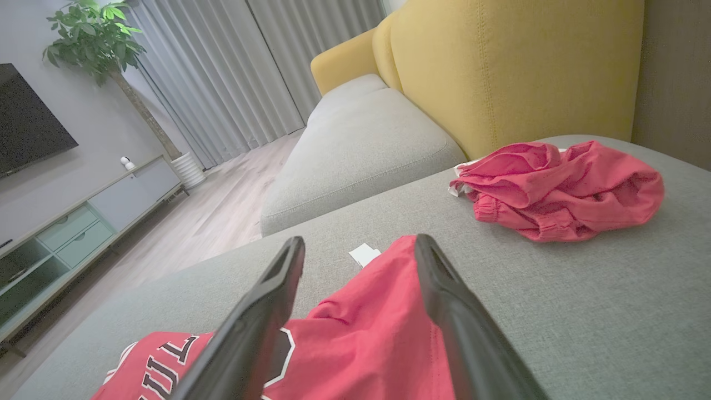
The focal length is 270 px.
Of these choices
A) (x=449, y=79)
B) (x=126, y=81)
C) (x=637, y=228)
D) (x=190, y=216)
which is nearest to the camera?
(x=637, y=228)

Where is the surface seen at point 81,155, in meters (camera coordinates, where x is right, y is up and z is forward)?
(-2.446, 0.588, 2.346)

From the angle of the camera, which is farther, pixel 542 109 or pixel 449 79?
pixel 449 79

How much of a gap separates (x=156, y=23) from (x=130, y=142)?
1.508 m

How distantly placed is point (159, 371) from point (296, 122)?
152.48 inches

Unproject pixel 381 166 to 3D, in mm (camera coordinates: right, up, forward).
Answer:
(63, 132, 659)

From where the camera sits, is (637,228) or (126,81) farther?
(126,81)

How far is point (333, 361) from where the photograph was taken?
20.8cm

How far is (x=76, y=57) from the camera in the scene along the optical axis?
2426 mm

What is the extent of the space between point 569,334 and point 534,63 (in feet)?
1.554

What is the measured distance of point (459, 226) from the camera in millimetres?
318

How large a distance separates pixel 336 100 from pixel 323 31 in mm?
1981

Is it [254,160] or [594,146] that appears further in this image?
[254,160]

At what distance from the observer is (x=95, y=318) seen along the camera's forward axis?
1.725 feet

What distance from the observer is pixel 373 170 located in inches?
26.04

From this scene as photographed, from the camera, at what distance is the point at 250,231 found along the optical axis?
1.547m

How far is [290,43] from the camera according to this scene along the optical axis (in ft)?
10.740

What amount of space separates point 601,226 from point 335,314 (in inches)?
9.56

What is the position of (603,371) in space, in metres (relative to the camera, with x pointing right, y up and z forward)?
(0.158, -0.096, 0.166)

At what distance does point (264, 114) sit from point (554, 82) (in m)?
3.799

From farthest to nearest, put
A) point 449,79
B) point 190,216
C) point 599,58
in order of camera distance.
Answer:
1. point 190,216
2. point 449,79
3. point 599,58

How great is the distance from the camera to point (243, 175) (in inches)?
109.15

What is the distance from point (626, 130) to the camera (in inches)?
20.63
